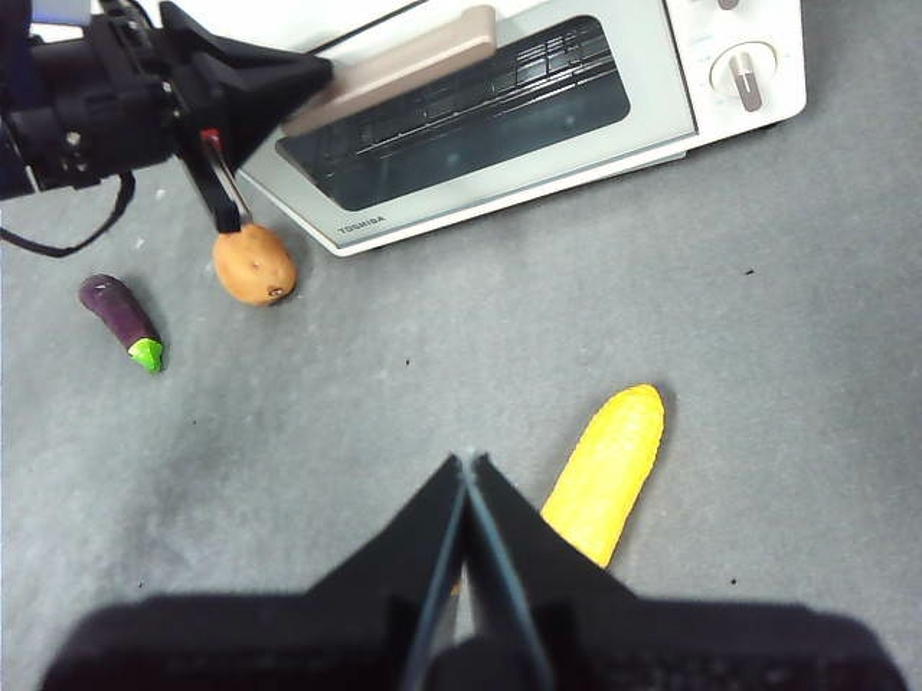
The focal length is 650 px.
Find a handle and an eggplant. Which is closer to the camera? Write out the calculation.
Handle: at (463, 42), depth ≈ 32.8 cm
Eggplant: at (104, 294), depth ≈ 66.2 cm
Depths: 32.8 < 66.2
Closer to the camera: handle
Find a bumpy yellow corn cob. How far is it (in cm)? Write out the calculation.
Location: (587, 507)
Opposite edges: (574, 450), (642, 484)
Span in the image = sqrt((642 - 574)^2 + (484 - 450)^2) = 76 px
True span ≈ 4.1 cm
Depth = focal length * true span / span in the image = 650 * 4.1 / 76 = 35.1 cm
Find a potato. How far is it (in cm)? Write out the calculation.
Location: (254, 267)
Opposite edges: (221, 280), (284, 248)
Span in the image = sqrt((284 - 221)^2 + (280 - 248)^2) = 71 px
True span ≈ 6.1 cm
Depth = focal length * true span / span in the image = 650 * 6.1 / 71 = 55.8 cm
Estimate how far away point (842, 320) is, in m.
0.37
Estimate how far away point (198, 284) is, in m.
0.66
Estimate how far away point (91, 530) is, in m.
0.57
